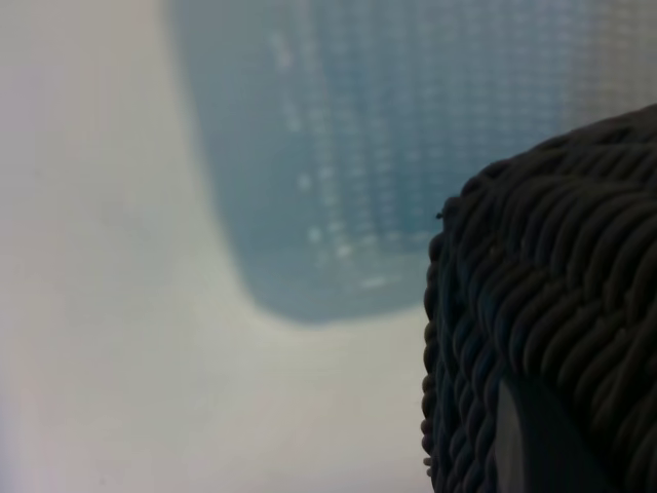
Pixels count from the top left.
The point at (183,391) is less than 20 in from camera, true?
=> Yes.
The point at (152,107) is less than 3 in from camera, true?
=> No.
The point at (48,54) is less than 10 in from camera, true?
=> Yes.
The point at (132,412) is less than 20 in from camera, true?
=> Yes.
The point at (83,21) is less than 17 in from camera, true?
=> Yes.
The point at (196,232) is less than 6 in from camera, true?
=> No.
